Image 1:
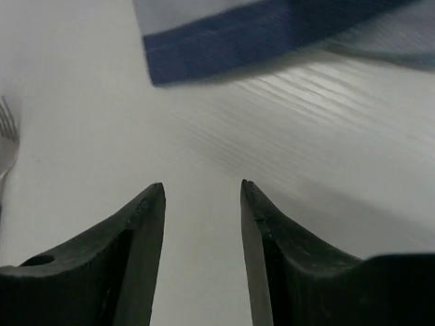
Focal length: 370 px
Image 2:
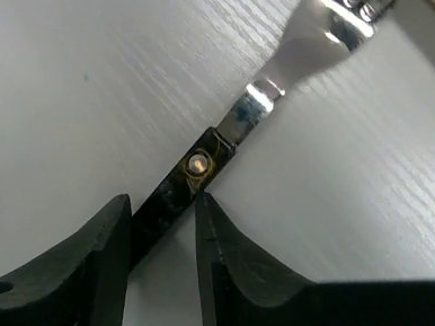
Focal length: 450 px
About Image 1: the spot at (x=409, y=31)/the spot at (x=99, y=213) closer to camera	The spot at (x=409, y=31)
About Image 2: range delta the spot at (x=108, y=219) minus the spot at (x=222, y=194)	-3.6 centimetres
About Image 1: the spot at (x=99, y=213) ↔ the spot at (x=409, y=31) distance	22.8 centimetres
